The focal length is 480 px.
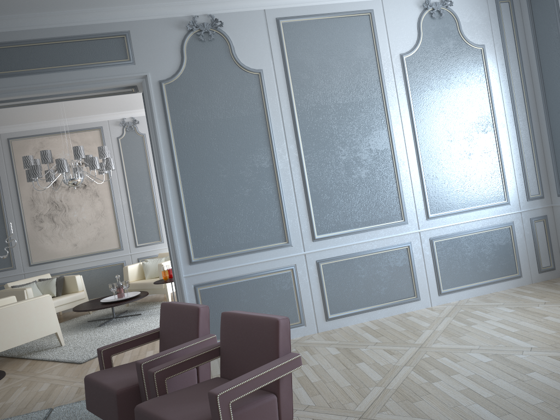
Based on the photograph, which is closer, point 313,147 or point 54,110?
point 313,147

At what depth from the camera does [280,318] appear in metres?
2.15

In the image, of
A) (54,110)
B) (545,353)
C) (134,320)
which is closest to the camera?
(545,353)

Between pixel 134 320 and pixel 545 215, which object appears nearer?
pixel 545 215

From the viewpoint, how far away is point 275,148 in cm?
391

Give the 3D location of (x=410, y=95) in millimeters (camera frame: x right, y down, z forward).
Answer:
(1123, -910, 4158)

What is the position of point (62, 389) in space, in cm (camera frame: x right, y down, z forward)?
(-162, 140, 360)

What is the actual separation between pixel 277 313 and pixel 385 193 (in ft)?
4.40

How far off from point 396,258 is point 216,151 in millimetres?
1747

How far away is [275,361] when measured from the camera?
2063 mm

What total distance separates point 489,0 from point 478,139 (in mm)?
1261

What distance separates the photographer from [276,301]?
3.89 metres

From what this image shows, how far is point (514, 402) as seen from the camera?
232 cm

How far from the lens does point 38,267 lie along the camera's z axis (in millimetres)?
6904

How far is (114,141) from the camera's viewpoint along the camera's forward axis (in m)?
7.15

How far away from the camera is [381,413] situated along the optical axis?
243cm

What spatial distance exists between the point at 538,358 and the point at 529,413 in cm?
67

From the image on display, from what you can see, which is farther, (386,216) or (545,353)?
(386,216)

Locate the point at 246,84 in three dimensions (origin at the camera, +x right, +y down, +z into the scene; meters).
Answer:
(-0.26, -0.94, 3.88)

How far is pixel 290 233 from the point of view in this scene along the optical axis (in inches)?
155

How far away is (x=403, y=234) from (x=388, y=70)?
1.41 metres

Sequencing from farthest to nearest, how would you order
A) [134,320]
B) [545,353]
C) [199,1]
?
[134,320], [199,1], [545,353]

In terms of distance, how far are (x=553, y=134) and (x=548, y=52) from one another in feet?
2.33
